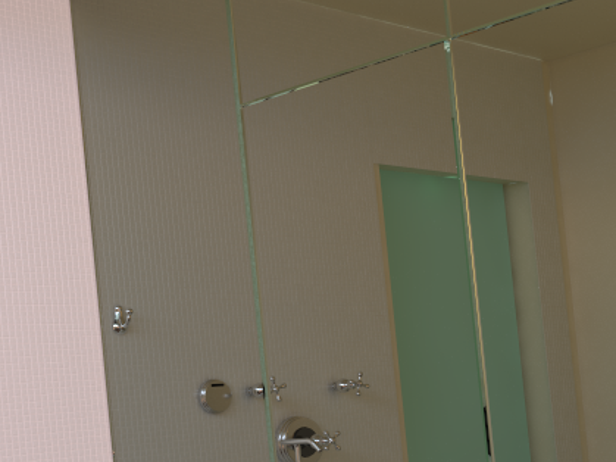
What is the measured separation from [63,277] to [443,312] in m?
1.30

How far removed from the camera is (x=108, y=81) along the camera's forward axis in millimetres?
3784

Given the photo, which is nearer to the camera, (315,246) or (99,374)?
(315,246)

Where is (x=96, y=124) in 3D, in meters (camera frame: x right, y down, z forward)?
(-0.60, -0.30, 3.81)

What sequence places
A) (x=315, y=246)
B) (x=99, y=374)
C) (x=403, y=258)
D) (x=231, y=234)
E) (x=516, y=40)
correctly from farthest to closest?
(x=99, y=374), (x=231, y=234), (x=315, y=246), (x=403, y=258), (x=516, y=40)

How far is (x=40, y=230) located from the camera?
3.69 metres

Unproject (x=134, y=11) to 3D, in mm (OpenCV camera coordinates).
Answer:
(-477, -600, 3715)

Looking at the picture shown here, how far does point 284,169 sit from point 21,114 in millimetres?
898

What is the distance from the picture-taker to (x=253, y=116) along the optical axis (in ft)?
11.0

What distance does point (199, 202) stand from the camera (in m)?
3.48

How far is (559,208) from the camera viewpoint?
2.67 m

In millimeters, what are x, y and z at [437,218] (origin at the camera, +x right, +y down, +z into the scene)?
(287, -26, 2900)

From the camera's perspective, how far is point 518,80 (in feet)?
9.09

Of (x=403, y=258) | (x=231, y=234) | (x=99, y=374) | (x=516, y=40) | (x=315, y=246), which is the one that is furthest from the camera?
(x=99, y=374)

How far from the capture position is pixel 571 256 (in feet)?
8.68

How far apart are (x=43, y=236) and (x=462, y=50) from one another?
55.3 inches

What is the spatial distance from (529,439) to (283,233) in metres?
0.88

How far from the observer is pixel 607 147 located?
2.60 m

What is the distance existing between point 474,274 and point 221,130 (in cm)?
91

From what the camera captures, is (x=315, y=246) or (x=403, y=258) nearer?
(x=403, y=258)

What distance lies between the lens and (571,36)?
2690 millimetres

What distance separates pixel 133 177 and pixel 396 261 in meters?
1.01

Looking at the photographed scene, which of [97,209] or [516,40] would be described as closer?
[516,40]
